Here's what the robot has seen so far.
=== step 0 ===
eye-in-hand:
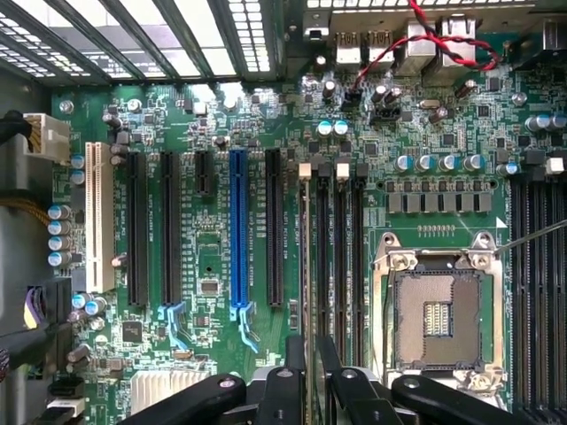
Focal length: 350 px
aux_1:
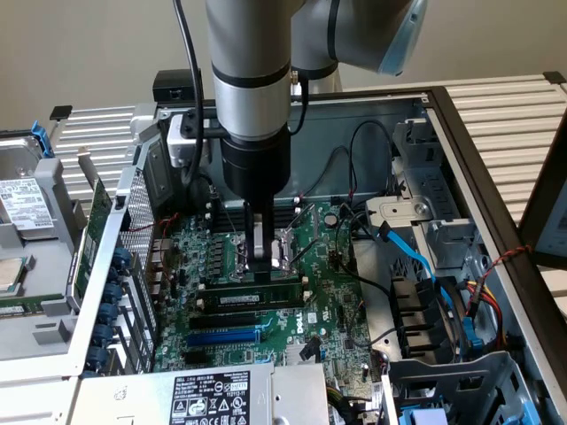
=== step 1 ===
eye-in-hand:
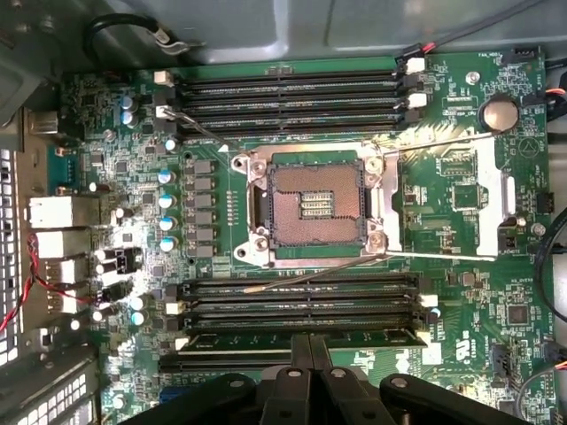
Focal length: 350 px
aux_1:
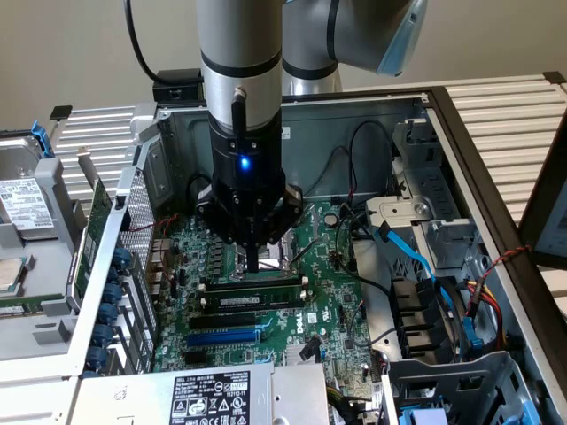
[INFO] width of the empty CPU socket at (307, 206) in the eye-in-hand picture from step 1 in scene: 5.8 cm.
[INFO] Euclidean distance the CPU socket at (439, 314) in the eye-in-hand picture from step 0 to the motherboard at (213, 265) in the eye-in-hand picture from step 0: 13.7 cm.
